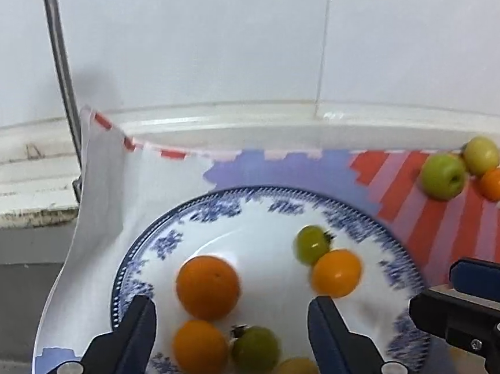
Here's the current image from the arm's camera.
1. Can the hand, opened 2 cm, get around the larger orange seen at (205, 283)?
No
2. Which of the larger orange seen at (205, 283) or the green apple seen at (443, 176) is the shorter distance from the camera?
The larger orange
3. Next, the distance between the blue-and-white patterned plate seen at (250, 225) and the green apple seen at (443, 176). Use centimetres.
About 19.8 cm
